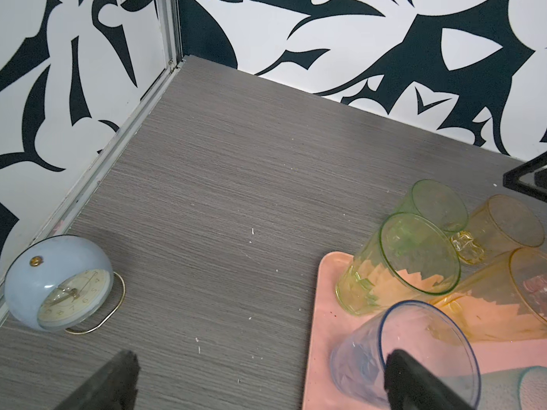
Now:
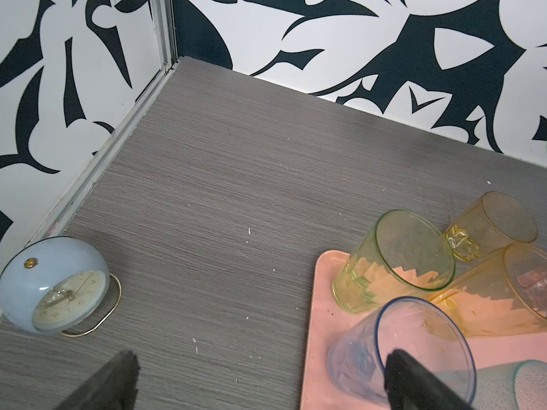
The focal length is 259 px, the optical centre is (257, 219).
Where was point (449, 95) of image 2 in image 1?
[456, 96]
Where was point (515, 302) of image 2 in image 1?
[521, 307]
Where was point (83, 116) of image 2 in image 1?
[88, 115]
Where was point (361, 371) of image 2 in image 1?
[364, 374]
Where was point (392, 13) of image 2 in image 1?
[398, 13]
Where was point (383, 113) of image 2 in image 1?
[388, 114]
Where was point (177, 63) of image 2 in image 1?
[182, 62]
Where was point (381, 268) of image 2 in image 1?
[385, 270]
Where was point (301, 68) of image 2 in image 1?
[306, 67]
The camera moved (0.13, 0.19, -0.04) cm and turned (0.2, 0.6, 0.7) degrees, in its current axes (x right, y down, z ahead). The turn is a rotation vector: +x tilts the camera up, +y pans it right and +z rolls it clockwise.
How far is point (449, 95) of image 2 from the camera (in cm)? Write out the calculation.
In image 1: (456, 96)
Lens distortion: small, but non-square pixels can throw off triangulation
Depth: about 58.1 cm
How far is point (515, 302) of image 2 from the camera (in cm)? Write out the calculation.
In image 1: (521, 307)
Lens distortion: small, but non-square pixels can throw off triangulation
Depth: about 26.3 cm
